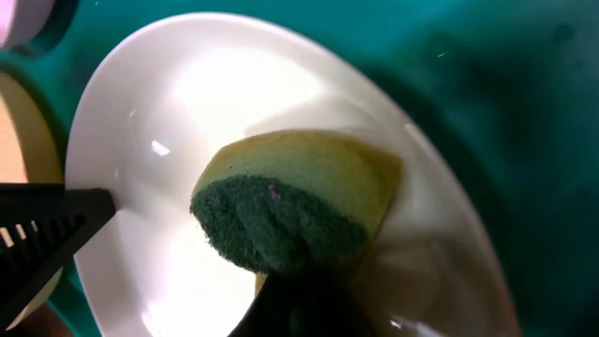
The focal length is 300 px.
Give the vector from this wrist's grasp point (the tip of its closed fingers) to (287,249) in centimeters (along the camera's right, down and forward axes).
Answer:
(-0.2, -1.3, -1.2)

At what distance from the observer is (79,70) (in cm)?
15.9

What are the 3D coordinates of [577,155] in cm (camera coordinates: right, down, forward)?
(6.5, -0.3, 7.0)

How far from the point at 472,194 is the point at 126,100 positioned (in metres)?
0.135

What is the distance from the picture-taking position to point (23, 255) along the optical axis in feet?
0.412

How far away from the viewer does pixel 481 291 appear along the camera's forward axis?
0.268 feet

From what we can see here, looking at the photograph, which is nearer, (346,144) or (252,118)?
(346,144)

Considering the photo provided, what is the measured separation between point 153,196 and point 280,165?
9.2 centimetres

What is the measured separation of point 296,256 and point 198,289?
3.37 inches

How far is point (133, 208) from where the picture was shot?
15.7cm

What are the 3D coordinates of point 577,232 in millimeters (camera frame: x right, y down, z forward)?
(68, 16, 72)

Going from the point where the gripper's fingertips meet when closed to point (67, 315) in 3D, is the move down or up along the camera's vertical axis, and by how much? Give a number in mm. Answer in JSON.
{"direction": "down", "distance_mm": 74}

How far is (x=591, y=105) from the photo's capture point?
6.7cm

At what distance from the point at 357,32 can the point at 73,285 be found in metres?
0.244

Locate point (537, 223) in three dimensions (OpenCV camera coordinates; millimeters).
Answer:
(61, 14, 76)

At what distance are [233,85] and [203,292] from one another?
9.7 centimetres

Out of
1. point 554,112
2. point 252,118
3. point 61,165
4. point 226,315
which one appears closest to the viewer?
point 554,112

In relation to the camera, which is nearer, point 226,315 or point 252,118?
point 252,118

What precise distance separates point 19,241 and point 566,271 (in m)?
0.192

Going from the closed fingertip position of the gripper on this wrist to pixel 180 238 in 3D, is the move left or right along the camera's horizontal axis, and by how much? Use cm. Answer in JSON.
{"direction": "left", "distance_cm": 5.6}

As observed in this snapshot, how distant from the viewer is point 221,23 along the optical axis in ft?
0.316

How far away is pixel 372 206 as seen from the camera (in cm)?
8.3

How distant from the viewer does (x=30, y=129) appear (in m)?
0.172

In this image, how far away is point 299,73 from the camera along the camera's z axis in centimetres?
9.8

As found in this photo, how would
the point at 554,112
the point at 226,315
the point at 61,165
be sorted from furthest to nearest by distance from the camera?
the point at 61,165 → the point at 226,315 → the point at 554,112

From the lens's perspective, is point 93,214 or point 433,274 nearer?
point 433,274

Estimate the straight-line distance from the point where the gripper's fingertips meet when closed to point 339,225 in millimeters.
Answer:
27
